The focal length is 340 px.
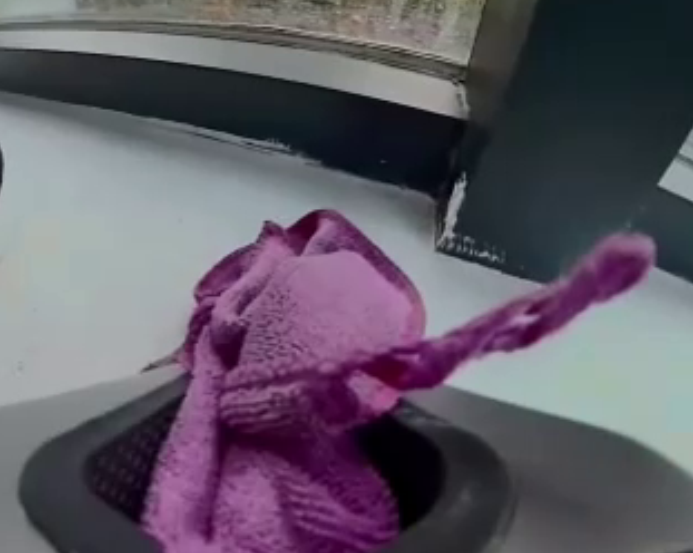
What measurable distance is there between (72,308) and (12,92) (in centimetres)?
32.6

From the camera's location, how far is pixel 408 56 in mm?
221

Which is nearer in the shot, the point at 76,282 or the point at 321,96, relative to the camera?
the point at 76,282

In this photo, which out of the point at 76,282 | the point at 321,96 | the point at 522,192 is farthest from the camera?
the point at 321,96

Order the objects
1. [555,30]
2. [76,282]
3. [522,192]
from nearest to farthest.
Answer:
[555,30]
[76,282]
[522,192]

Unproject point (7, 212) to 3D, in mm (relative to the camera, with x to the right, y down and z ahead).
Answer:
(-202, -27, 139)

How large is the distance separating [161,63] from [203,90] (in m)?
0.040

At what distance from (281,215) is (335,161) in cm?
6.1

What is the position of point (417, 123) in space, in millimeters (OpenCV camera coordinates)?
(45, -88, 188)

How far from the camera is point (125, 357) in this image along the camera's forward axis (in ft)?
0.387

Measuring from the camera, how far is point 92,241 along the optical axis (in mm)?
143

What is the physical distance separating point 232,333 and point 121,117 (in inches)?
9.13

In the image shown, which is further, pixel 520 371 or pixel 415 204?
pixel 415 204

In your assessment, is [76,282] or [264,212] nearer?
[76,282]

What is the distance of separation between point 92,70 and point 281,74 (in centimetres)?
19.3

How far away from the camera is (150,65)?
0.631 ft

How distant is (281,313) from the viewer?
0.085 m

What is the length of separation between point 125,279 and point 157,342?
1.46 inches

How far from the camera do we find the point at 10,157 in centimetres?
16.3

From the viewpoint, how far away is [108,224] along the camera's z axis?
150mm

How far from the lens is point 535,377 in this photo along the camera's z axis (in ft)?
0.472

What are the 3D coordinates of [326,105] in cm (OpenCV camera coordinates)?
(-1.0, -10.5, 19.1)

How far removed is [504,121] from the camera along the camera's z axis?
0.134 metres
